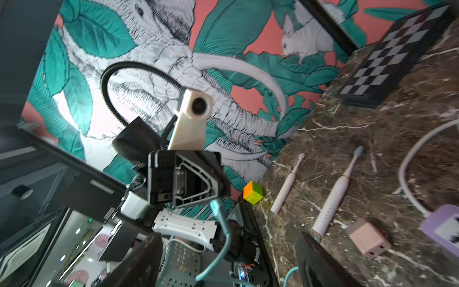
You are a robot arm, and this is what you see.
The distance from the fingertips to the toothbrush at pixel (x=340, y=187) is 36.8cm.
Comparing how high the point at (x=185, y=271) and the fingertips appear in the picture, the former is lower.
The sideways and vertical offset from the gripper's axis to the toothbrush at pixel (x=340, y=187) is 25.1cm to the right and 14.8cm down.
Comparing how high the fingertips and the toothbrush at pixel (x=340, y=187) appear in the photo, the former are lower.
